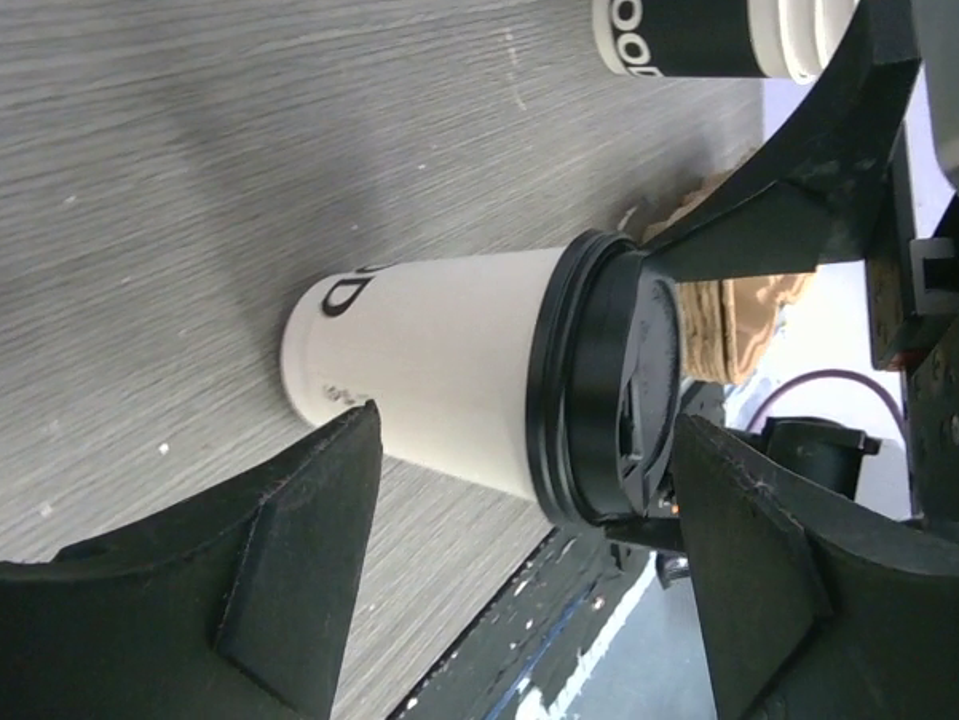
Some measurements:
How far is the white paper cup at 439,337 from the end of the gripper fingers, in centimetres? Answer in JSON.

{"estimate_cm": 5.9}

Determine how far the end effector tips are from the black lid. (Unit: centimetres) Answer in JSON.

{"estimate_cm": 3.3}

